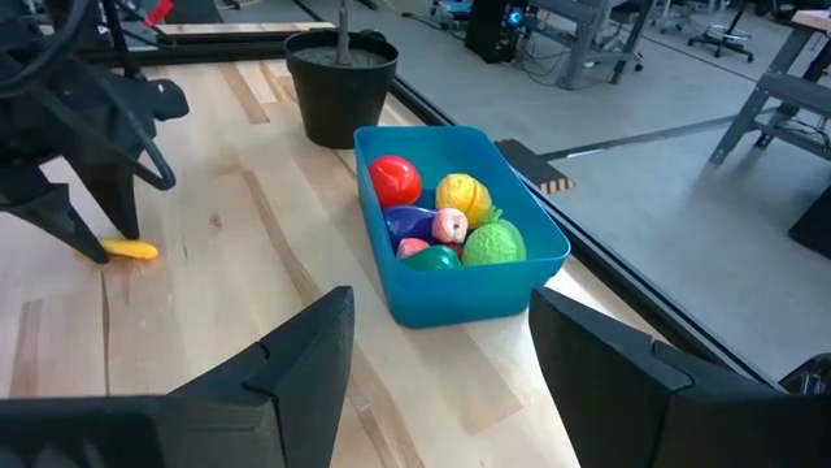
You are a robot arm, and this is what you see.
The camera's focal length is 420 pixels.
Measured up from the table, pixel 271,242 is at 0 mm.
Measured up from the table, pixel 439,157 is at 38 mm.
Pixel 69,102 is 122 mm above the table.
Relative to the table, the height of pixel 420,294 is 41 mm.
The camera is 245 mm above the table.
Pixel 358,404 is 0 mm above the table.
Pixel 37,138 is 98 mm above the table.
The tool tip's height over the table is 163 mm.
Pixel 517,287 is 41 mm above the table.
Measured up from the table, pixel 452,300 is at 33 mm.
